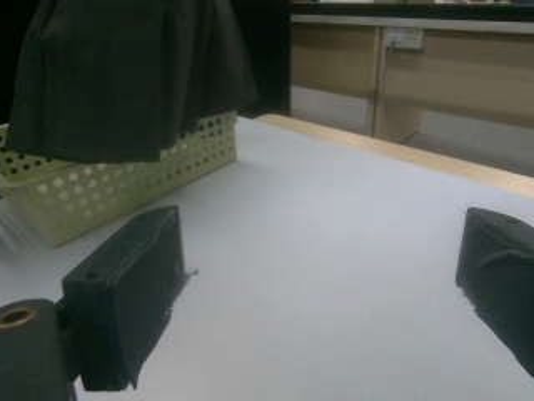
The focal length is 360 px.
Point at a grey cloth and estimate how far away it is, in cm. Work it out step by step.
Location: (136, 65)
Edges: (17, 81), (252, 81)
Size in pixels = 252 − 17 = 235 px
Real size ≈ 24.4 cm
Distance = focal length × real size ÷ size in pixels = 360 × 24.4 ÷ 235 = 37.4 cm
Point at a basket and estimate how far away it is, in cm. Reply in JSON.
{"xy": [69, 196], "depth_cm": 37.0}
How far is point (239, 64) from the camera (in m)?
0.432
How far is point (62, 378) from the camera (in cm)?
4.8
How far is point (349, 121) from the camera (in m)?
2.099
